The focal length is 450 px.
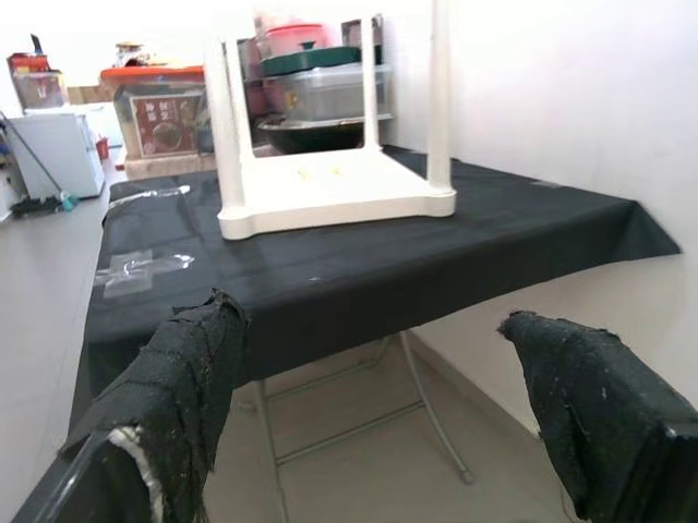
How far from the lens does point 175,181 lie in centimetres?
103.8

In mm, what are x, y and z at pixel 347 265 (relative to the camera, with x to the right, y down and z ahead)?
(-9, 7, 541)

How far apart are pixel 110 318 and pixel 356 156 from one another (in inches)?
29.35

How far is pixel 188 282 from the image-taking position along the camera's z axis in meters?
0.519

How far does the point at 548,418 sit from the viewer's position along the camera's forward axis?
8.7 cm

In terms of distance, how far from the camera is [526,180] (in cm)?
88.7

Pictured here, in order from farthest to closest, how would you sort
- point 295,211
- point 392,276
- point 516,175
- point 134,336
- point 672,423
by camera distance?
point 516,175, point 295,211, point 392,276, point 134,336, point 672,423

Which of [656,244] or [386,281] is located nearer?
[386,281]

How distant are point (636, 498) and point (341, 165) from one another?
0.968 metres

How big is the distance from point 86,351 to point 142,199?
1.859ft

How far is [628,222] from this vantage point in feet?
2.295

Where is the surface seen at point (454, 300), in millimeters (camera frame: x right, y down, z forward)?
(126, 51, 566)

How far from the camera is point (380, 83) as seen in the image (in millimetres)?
1285

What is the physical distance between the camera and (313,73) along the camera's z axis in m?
1.196

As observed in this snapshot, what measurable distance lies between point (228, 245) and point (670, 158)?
2.189 feet

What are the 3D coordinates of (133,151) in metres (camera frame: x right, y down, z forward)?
(-0.704, -0.343, 1.420)

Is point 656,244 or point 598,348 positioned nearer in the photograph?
point 598,348

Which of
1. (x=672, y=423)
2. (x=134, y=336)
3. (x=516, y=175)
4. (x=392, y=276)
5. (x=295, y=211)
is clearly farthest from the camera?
(x=516, y=175)

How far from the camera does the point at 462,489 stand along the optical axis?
99.2 cm

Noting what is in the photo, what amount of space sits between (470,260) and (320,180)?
0.419 m

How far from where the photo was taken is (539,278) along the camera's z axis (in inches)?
24.84

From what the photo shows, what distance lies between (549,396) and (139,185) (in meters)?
1.099
